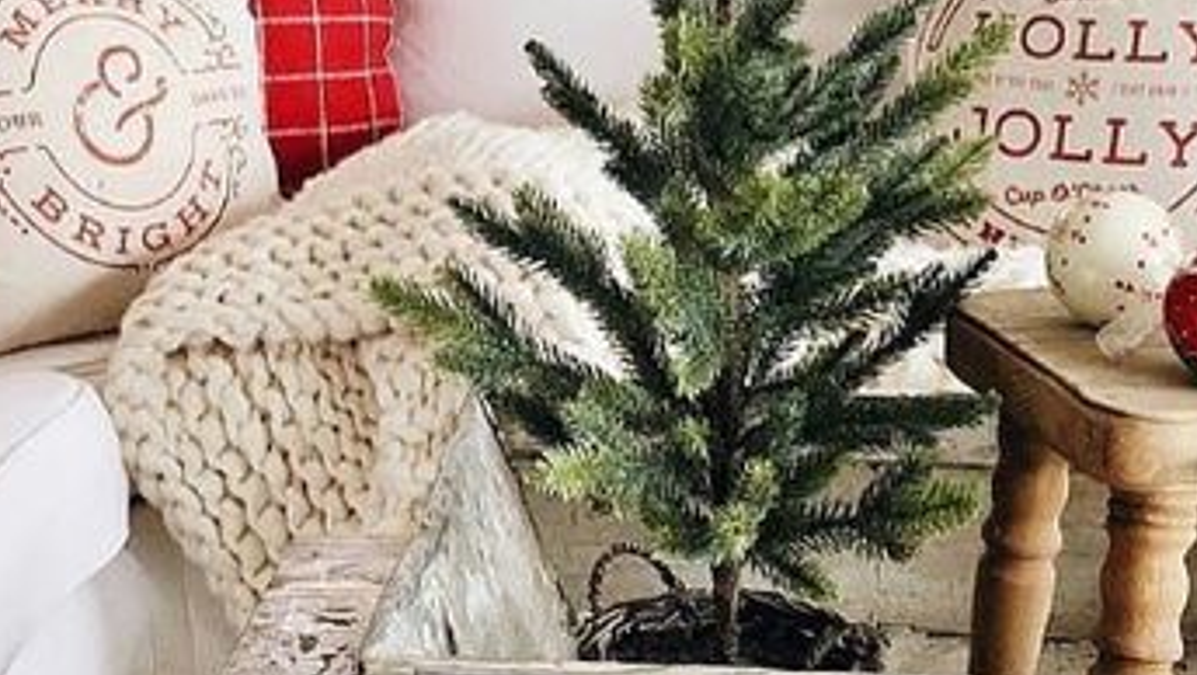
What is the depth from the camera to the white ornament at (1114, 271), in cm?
128.6
